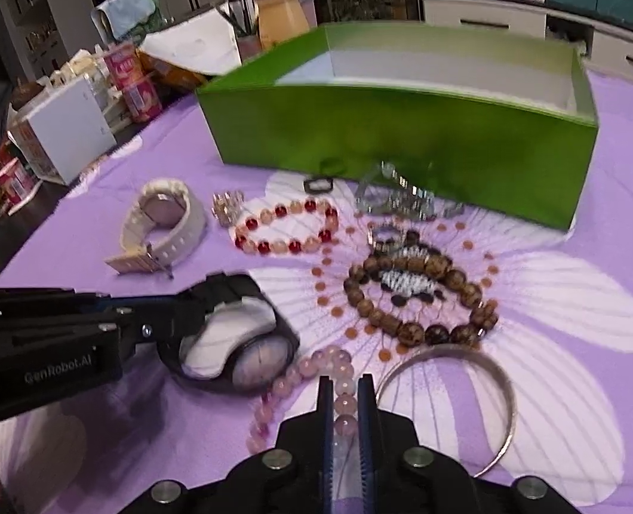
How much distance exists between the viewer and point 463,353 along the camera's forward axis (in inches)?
5.85

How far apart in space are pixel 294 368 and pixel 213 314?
6.2cm

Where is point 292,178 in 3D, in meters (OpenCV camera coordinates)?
(-0.018, -0.059, 0.273)

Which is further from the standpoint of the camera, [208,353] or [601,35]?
[601,35]

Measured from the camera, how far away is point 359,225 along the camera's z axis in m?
0.222

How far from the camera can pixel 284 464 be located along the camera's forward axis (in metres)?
0.068

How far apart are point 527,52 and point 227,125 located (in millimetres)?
287

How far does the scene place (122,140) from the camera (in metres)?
0.464

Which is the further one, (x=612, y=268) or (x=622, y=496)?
(x=612, y=268)

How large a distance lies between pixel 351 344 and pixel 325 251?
6.4cm

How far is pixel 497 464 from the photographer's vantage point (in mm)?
113

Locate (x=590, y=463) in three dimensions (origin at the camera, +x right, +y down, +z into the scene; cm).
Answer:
(11.0, 8.1, 9.9)

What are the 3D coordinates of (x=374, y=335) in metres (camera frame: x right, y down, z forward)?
(0.027, 0.036, 0.168)

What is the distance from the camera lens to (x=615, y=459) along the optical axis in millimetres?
96

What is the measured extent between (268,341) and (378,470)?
0.331ft

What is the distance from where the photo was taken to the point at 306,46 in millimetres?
358

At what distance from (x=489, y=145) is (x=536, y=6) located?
176.5 cm

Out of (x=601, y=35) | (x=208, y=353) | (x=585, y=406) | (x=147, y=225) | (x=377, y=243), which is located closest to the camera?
(x=585, y=406)

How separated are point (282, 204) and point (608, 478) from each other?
24.6 centimetres

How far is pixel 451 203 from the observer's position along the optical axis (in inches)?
8.65

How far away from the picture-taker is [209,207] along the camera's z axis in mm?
271

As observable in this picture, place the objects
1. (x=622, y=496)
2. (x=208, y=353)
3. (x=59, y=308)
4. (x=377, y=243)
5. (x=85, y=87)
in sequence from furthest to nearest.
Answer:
(x=85, y=87), (x=377, y=243), (x=208, y=353), (x=59, y=308), (x=622, y=496)
